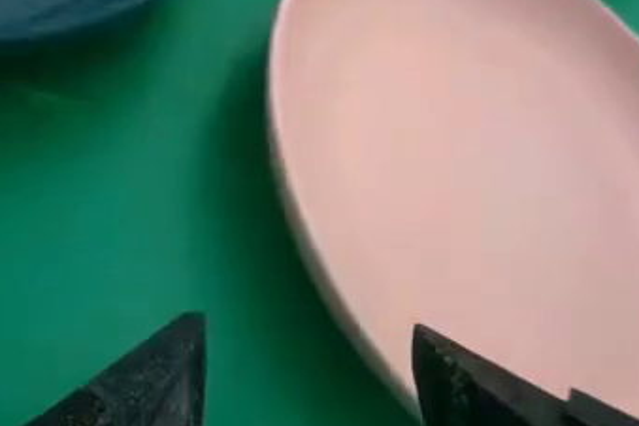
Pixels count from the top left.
Taken left-right from the claw, the salmon pink plate at 517,200 is located 8.0 centimetres to the right.
The approach depth from the fingertips to the salmon pink plate at 517,200 is about 9.6 centimetres.
